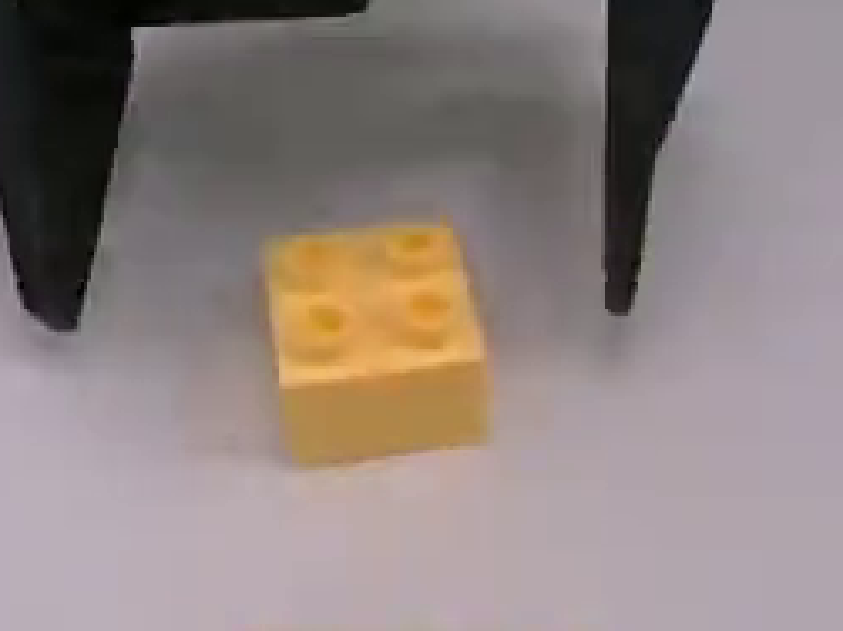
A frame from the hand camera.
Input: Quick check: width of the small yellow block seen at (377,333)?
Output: roughly 32 mm
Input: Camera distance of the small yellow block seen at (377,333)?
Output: roughly 208 mm
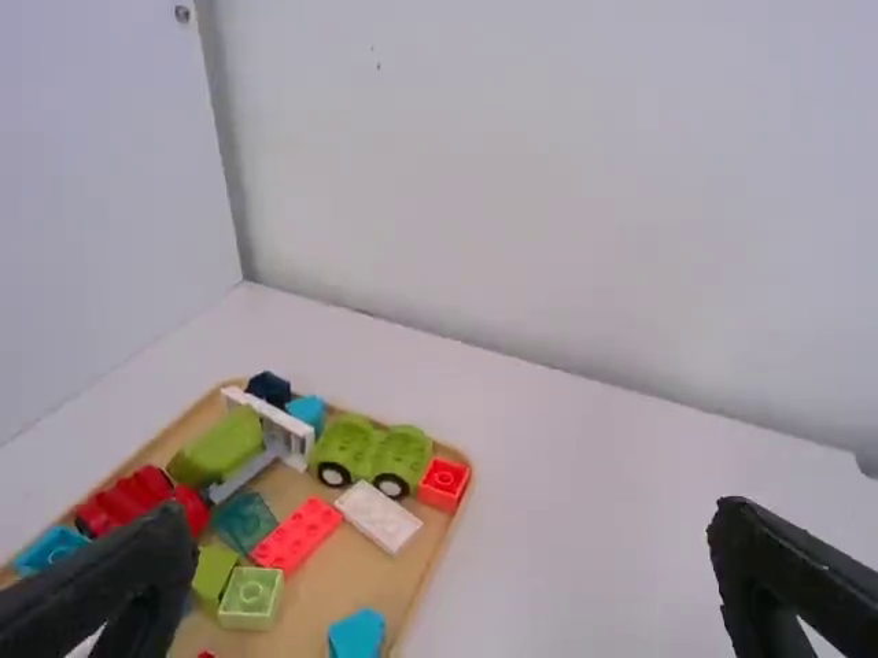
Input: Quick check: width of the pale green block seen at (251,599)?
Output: roughly 35 mm
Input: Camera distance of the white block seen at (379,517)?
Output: roughly 405 mm
